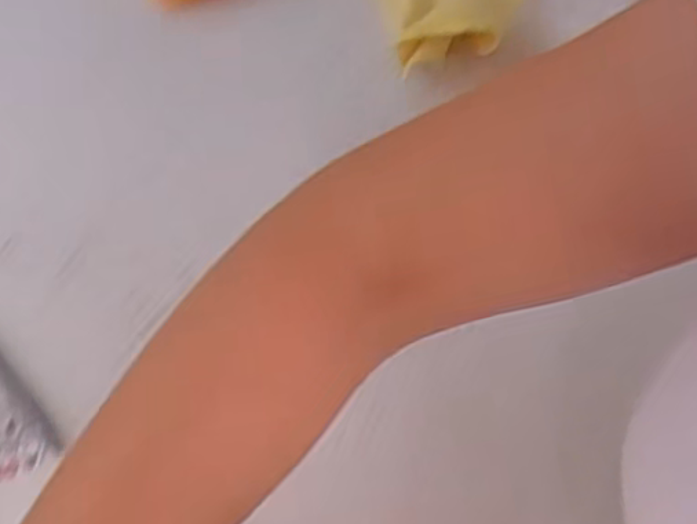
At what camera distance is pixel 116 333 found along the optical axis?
451mm

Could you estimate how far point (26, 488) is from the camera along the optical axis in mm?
399

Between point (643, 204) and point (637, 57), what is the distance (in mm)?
45

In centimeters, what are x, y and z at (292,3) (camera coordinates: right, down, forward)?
(-4.2, -19.6, 62.0)

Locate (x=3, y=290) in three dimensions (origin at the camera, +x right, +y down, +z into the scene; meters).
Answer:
(-0.195, 0.017, 0.456)

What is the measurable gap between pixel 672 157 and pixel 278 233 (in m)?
0.12

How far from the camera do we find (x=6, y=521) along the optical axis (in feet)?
1.28

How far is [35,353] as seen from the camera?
0.44 metres

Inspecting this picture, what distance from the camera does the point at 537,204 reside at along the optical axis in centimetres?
27.9

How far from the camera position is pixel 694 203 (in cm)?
26.7

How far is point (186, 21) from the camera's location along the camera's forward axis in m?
0.61

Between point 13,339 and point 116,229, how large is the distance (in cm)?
9.6

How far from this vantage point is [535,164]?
0.28 meters

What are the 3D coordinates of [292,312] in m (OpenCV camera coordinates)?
(-0.018, 0.015, 0.267)

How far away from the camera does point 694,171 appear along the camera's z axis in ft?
0.87
